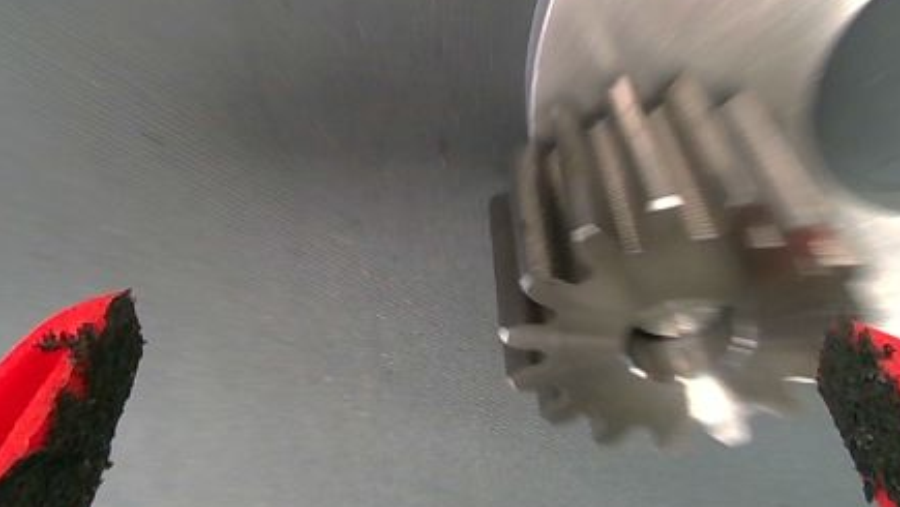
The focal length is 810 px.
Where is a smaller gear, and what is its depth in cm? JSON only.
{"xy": [675, 270], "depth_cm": 10.0}
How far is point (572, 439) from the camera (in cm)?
18.6
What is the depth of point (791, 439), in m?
0.183
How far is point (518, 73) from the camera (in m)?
0.129
